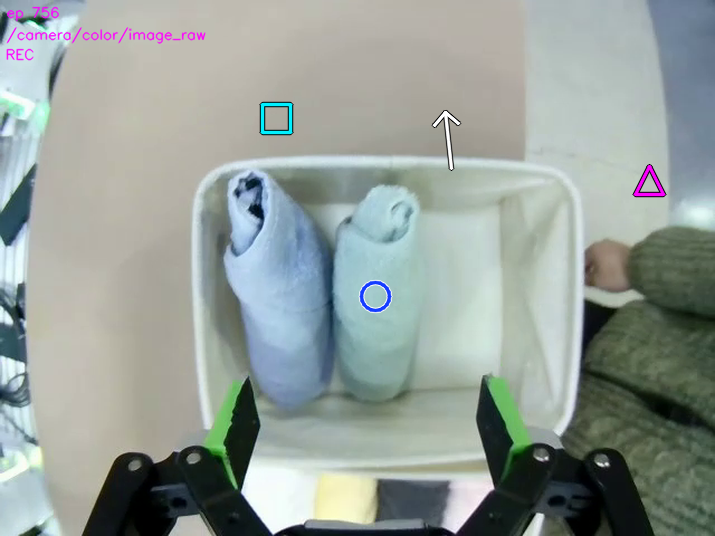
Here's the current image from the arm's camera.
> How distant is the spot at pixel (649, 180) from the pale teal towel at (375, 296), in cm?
162
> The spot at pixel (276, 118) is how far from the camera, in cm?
40
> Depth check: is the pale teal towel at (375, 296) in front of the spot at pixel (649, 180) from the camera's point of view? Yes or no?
Yes
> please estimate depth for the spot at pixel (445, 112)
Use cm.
40
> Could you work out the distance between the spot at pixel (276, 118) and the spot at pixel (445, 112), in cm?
18
